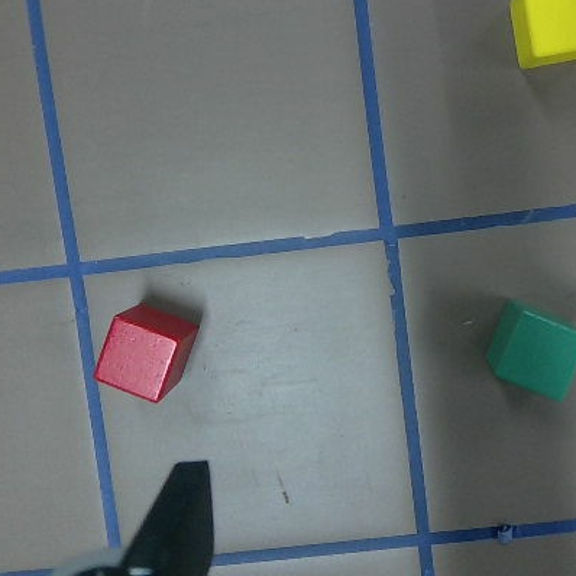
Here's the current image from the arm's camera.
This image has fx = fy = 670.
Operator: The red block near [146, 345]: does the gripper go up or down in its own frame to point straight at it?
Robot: down
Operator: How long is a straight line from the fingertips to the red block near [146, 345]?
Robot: 13.2 in
